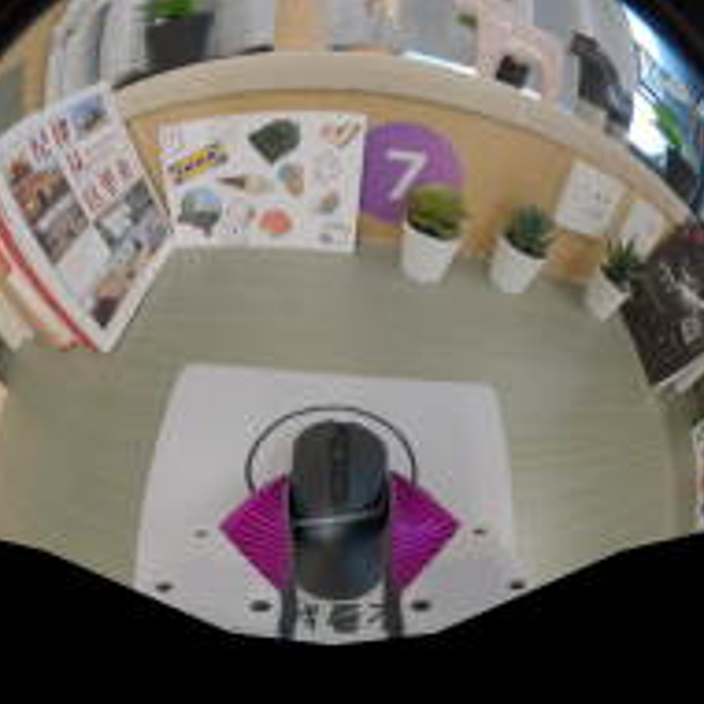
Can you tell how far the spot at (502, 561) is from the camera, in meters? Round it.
It's 0.07 m away.
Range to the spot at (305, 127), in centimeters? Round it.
Roughly 24 cm from the viewpoint.
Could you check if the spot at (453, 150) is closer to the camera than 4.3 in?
nope
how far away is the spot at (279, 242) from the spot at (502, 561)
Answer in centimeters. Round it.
That's roughly 33 cm.
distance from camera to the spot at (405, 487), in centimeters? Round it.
Around 14 cm.
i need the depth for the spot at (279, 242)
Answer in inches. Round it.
Roughly 13 in from the viewpoint.
